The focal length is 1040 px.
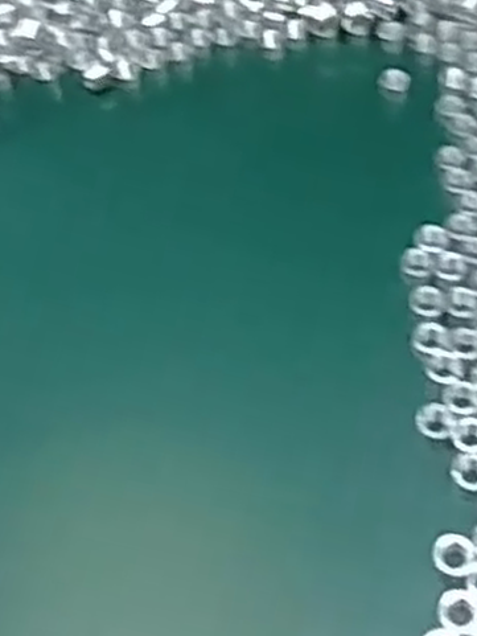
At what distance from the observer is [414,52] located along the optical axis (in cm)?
44.2

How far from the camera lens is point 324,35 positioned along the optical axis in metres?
0.45

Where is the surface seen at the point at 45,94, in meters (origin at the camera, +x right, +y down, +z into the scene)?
(-0.085, -0.098, 0.458)

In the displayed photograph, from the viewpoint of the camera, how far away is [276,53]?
1.496 feet

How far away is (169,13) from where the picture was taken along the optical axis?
464mm

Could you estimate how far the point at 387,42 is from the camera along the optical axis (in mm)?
449

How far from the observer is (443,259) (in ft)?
1.23

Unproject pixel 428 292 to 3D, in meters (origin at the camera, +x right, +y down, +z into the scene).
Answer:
(0.068, -0.009, 0.369)

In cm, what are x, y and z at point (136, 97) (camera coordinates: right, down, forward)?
(-4.5, -9.7, 45.6)

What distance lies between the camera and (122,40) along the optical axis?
0.46 meters

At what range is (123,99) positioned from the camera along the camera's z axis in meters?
0.46

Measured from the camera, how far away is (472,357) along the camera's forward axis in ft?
1.16
